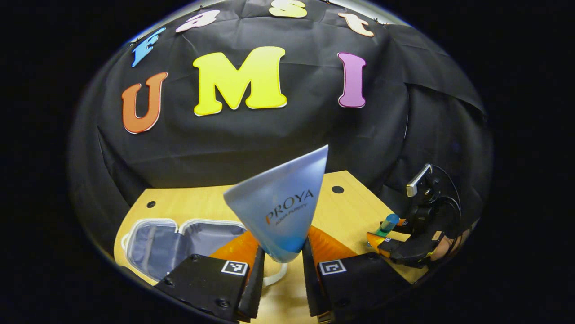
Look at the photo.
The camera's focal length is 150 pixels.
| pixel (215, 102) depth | 41.2 centimeters |
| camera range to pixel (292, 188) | 7.1 centimeters |
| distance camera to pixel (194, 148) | 45.9 centimeters |
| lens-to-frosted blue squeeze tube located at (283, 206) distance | 7.1 centimeters |
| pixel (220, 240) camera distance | 29.8 centimeters |
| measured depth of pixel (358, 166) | 64.9 centimeters |
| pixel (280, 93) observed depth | 44.8 centimeters |
